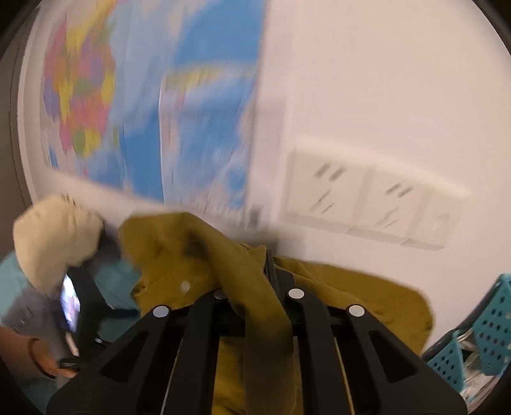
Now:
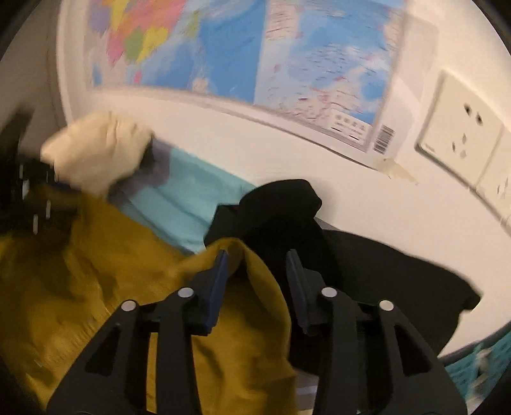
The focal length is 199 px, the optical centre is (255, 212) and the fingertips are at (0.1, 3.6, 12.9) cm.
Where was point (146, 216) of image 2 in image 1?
[111, 291]
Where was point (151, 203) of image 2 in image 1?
[114, 279]
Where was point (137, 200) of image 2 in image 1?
[102, 276]
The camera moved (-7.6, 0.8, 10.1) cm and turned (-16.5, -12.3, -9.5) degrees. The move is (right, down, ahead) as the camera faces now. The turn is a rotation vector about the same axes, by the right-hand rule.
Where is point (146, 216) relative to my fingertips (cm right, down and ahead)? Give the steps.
Same point in image 1: (111, 291)
Lens distortion: too large to triangulate
Depth ≈ 25.2 cm
Right of the camera ≈ -15.4 cm
Down from the camera ≈ 0.6 cm
Offset = (right, down, depth) - fingertips = (-15.4, 0.6, 25.2) - (0.1, 3.6, 12.9) = (-15.5, -3.0, 12.3) cm
Between the fingers? no
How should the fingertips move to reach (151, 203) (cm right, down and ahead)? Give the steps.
Same point in image 1: (114, 279)
Lens distortion: too large to triangulate
Depth ≈ 26.7 cm
Right of the camera ≈ -15.3 cm
Down from the camera ≈ -1.3 cm
Offset = (right, down, depth) - fingertips = (-15.3, -1.3, 26.7) - (0.1, 3.6, 12.9) = (-15.4, -4.9, 13.8) cm
Between the fingers? no
